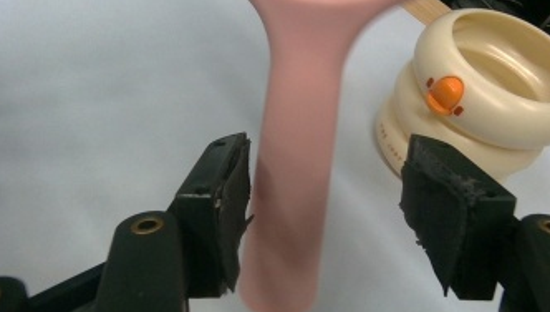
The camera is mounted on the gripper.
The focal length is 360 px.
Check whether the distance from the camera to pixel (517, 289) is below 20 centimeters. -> Yes
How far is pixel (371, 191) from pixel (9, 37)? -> They're about 29.5 centimeters apart.
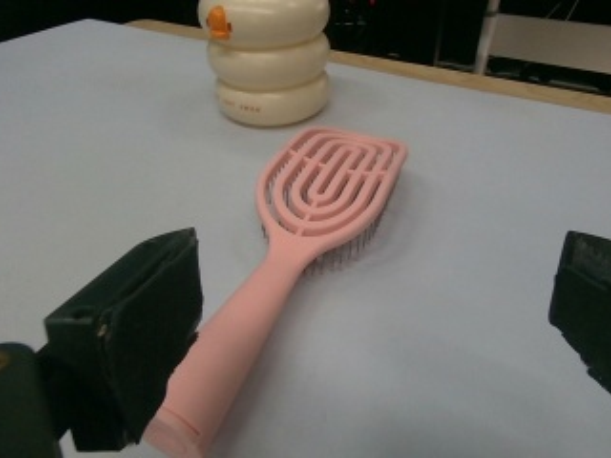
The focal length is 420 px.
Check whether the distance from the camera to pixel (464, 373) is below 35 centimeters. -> Yes
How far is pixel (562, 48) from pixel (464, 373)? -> They're about 167.5 centimeters apart.
